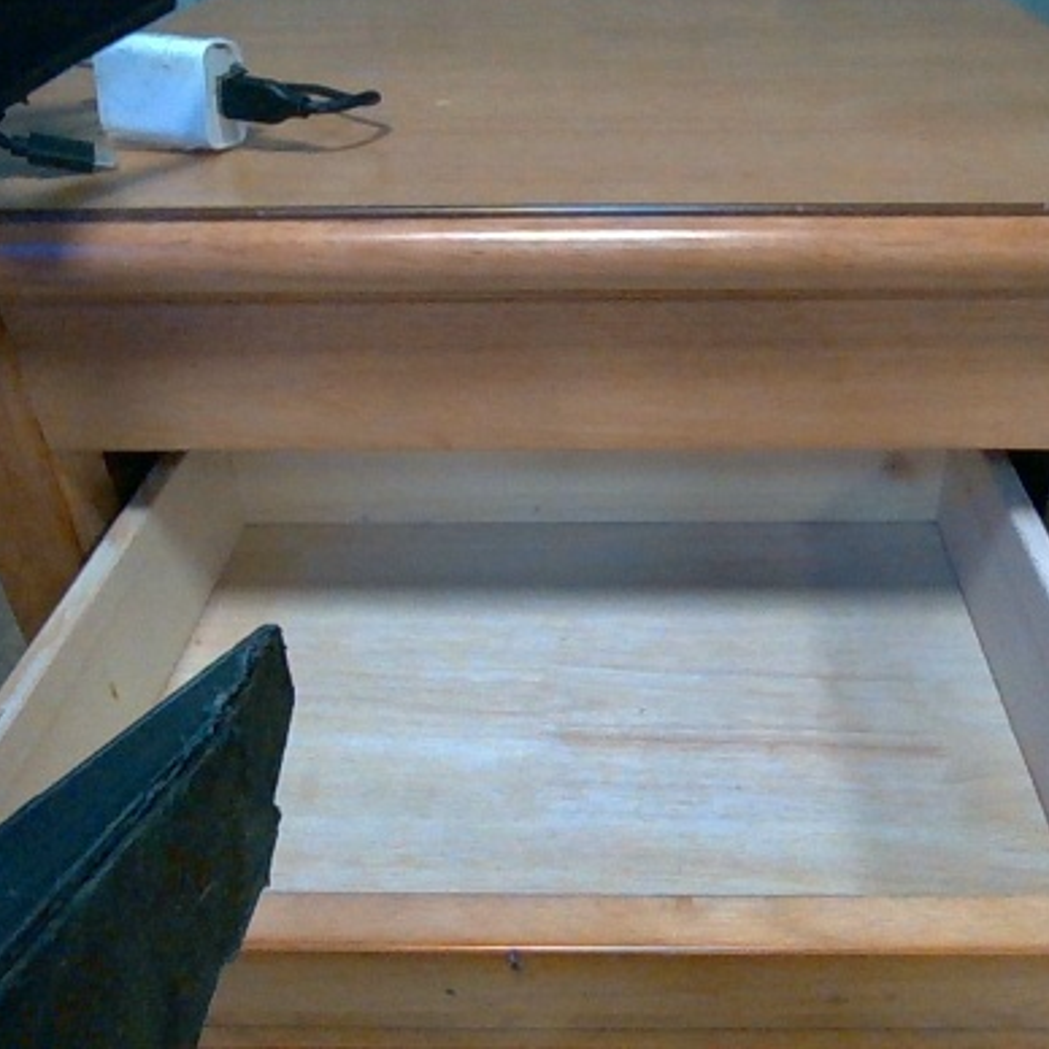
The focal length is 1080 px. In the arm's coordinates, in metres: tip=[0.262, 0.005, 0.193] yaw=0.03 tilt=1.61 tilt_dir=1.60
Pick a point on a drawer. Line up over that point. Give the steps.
Drawer: pixel (650, 923)
Spot straight below the gripper: below the picture
Error right in the picture ~ -0.007 m
Error up in the picture ~ 0.071 m
Picture right, in the arm's axes = (cos(yaw), sin(yaw)) = (cos(0.03), sin(0.03)) = (1.000, 0.030)
Picture up, in the arm's axes = (-sin(yaw), cos(yaw)) = (-0.030, 1.000)
Move = error right * picture right + error up * picture up = -0.007 * (1.000, 0.030) + 0.071 * (-0.030, 1.000) = (-0.009, 0.071) m
Target = tip + move = (0.262, 0.005) + (-0.009, 0.071) = (0.253, 0.076) m
Length of the move = sqrt((-0.009)**2 + 0.071**2) = 0.072 m
Already lined up (within 0.02 m)? 0.072 >= 0.02, so no
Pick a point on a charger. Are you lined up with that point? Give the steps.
Charger: pixel (168, 90)
Spot straight below the gripper: below the picture
Error right in the picture ~ -0.169 m
Error up in the picture ~ 0.307 m
Picture right, in the arm's axes = (cos(yaw), sin(yaw)) = (cos(0.03), sin(0.03)) = (1.000, 0.030)
Picture up, in the arm's axes = (-sin(yaw), cos(yaw)) = (-0.030, 1.000)
Move = error right * picture right + error up * picture up = -0.169 * (1.000, 0.030) + 0.307 * (-0.030, 1.000) = (-0.178, 0.302) m
Target = tip + move = (0.262, 0.005) + (-0.178, 0.302) = (0.084, 0.307) m
Length of the move = sqrt((-0.178)**2 + 0.302**2) = 0.351 m
Lined up (within 0.02 m)? 0.351 >= 0.02, so no
